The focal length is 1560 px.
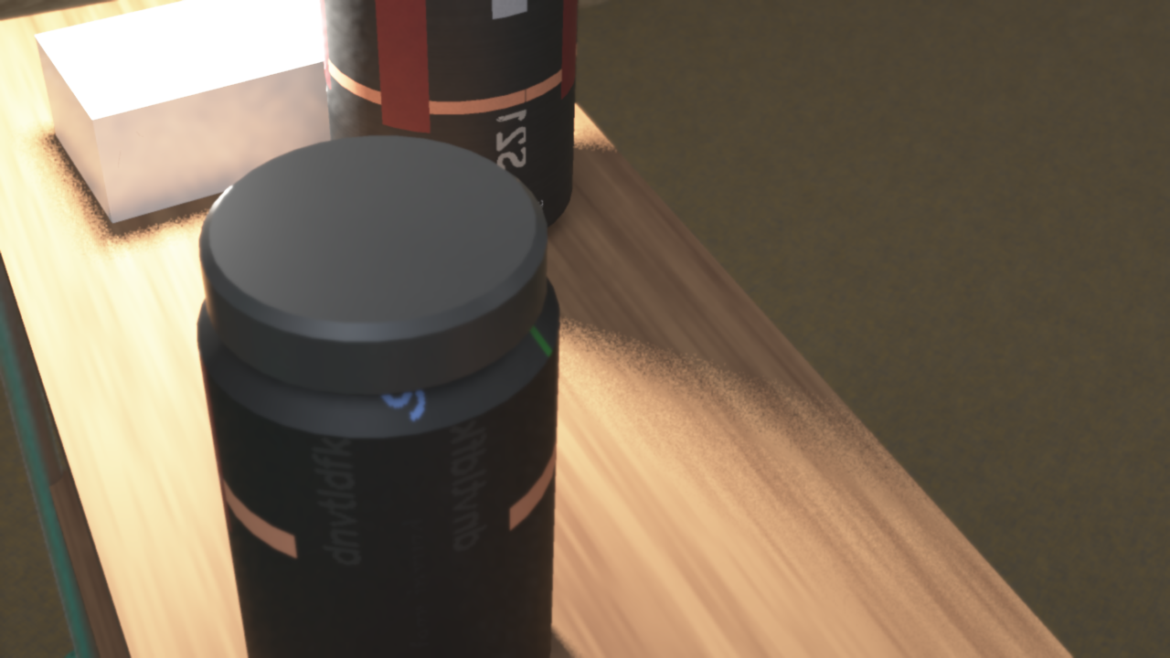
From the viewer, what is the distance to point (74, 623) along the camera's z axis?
0.72 metres

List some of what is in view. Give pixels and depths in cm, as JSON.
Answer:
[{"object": "block", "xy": [185, 97], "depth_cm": 44.5}]

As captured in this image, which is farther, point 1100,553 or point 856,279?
point 856,279

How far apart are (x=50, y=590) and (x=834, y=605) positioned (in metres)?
1.71

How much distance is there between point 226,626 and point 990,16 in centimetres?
300.3

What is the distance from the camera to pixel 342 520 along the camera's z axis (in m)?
0.26

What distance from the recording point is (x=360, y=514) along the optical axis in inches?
10.30

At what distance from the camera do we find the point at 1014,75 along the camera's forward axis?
2.94 m

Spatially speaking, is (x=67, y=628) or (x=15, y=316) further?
(x=67, y=628)

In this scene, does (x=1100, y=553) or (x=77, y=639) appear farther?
(x=1100, y=553)

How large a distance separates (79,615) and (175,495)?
1.271ft

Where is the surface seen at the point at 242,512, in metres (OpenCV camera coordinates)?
(-0.061, 0.033, 0.277)

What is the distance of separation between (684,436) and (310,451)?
0.509ft

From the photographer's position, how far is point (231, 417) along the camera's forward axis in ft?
0.86

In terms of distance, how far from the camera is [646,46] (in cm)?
298.5

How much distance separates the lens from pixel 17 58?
0.53 meters

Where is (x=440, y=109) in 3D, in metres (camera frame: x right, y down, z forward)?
(-0.038, -0.058, 0.409)

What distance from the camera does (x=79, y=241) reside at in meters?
0.45
